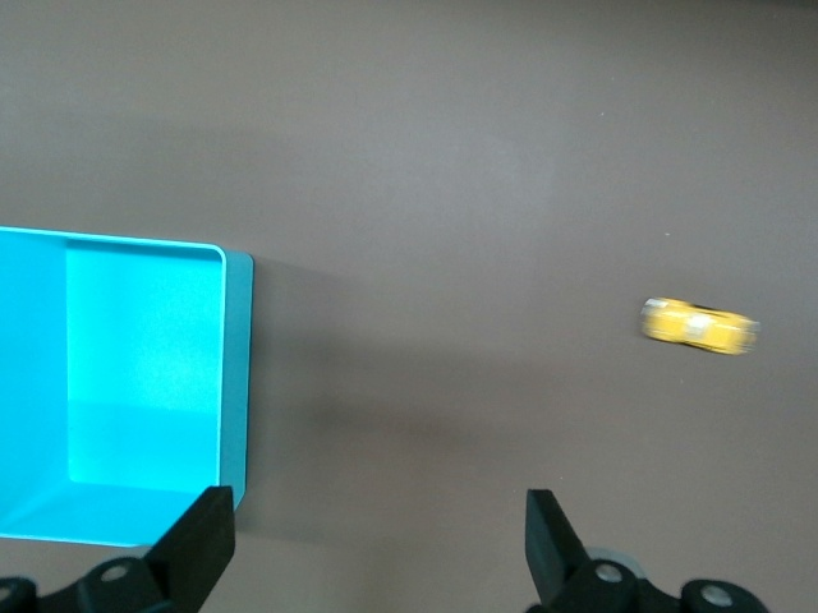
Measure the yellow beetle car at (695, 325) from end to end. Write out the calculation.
True size ≈ 13.7 cm
Opposite edges: (642, 314), (756, 338)
Size in pixels = √((756 - 642)² + (338 - 314)²) = 116 px
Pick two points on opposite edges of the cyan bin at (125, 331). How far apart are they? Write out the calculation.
True size ≈ 33.5 cm
Opposite edges: (116, 544), (127, 238)
Size in pixels = √((127 - 116)² + (544 - 238)²) = 306 px
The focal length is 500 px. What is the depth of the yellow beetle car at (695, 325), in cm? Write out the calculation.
Distance = focal length × true size / size in pixels = 500 × 13.7 / 116 = 59.1 cm
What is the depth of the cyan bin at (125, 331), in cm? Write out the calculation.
Distance = focal length × true size / size in pixels = 500 × 33.5 / 306 = 54.7 cm
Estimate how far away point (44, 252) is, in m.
0.539
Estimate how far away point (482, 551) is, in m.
0.615
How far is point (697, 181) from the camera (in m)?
0.551
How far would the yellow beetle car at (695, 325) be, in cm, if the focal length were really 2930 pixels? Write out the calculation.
Distance = focal length × true size / size in pixels = 2930 × 13.7 / 116 = 346.0 cm
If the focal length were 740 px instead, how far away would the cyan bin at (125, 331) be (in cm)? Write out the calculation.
Distance = focal length × true size / size in pixels = 740 × 33.5 / 306 = 81.0 cm
